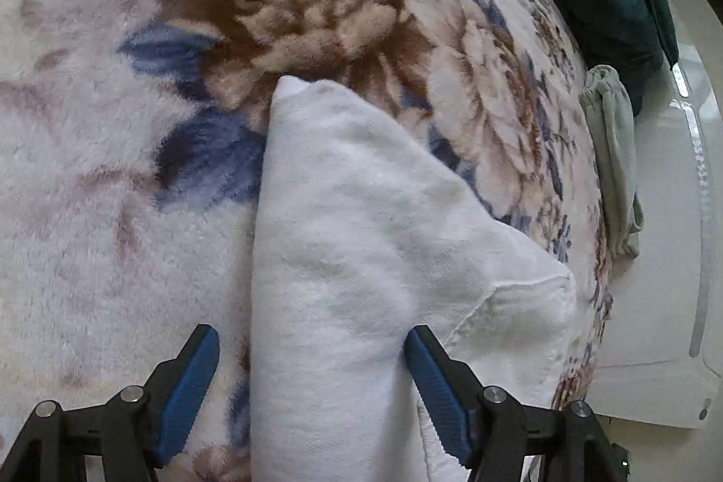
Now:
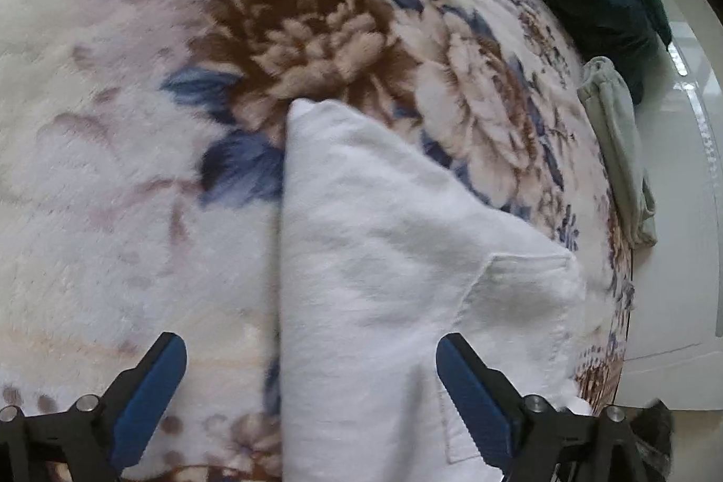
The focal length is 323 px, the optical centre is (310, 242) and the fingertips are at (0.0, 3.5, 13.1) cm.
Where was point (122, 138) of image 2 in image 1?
[64, 114]
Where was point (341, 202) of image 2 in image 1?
[332, 206]
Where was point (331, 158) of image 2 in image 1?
[324, 154]
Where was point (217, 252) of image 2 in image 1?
[175, 267]
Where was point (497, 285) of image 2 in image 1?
[496, 316]
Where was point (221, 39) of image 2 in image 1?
out of view
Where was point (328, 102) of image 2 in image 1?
[325, 83]
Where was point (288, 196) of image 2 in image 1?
[267, 197]
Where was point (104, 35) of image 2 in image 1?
out of view
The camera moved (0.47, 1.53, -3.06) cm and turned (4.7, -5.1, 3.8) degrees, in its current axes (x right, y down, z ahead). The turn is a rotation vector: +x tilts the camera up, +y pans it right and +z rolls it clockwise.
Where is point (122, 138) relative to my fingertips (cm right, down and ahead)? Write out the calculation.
Match in image 1: (64, 114)
Lens distortion: too large to triangulate
Depth ≈ 12.0 cm
Right of the camera ≈ -8.3 cm
Down from the camera ≈ -4.6 cm
Offset = (right, down, depth) - fingertips = (-8.3, -4.6, 12.0) - (0.0, 3.5, 13.1) = (-8.3, -8.1, -1.1) cm
If I closed now, would that point be between the fingertips? no
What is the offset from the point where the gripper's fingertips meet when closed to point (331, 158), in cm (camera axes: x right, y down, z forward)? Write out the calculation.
Match in image 1: (324, 154)
Lens distortion: small
With the camera's turn undone = (324, 154) rotated by (-4.7, 5.1, -3.8) degrees = (348, 180)
Shift in y = 180 - 158 = 22 px
Pixels from centre = 180 - 242 = -62 px
Depth = (focal length * move down - pixels from centre * move ahead) / shift = (323 * 1.53 - (-62) * (-3.06)) / 22 = (494.19 - 189.72) / 22 = 304.47 / 22 = 13.8 cm
Right of the camera = (x - centre x) * depth / focal length = (331 - 310) * 13.8 / 323 = 0.9 cm
Down from the camera = (y - centre y) * depth / focal length = (158 - 242) * 13.8 / 323 = -3.6 cm
Offset = (right, down, depth) - fingertips = (0.9, -3.6, 13.8) - (0.0, 3.5, 13.1) = (0.9, -7.1, 0.7) cm
If I closed now, would that point be between the fingertips? no
